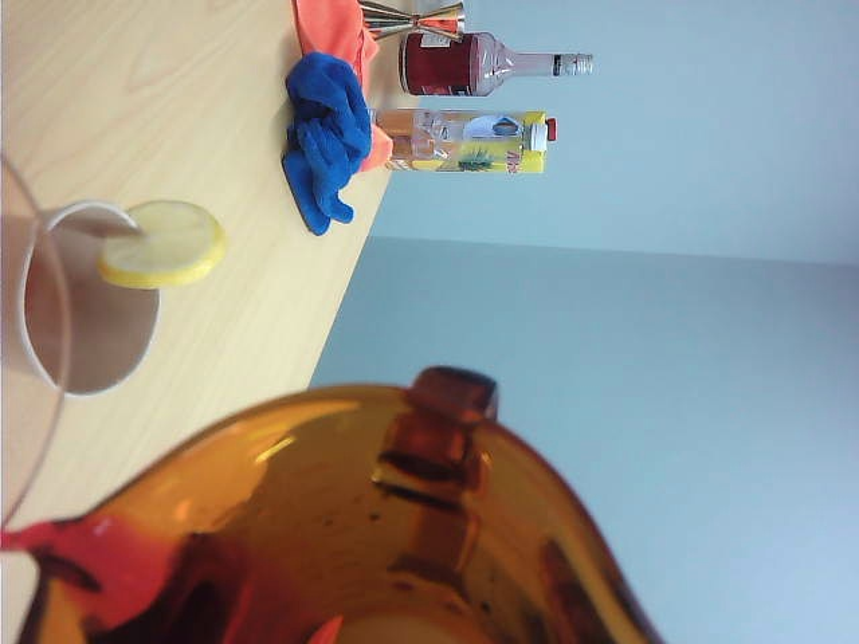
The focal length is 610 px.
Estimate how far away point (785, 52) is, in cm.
170.8
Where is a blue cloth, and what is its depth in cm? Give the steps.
Pixel: (329, 130)
Edge pixels: (322, 233), (331, 57)
Apparent size = √((331 − 322)² + (233 − 57)²) = 176 px
Physical size ≈ 17.2 cm
Distance from the camera = focal length × physical size / apparent size = 610 × 17.2 / 176 = 59.6 cm
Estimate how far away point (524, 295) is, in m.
2.292
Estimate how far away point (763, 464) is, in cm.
178.3
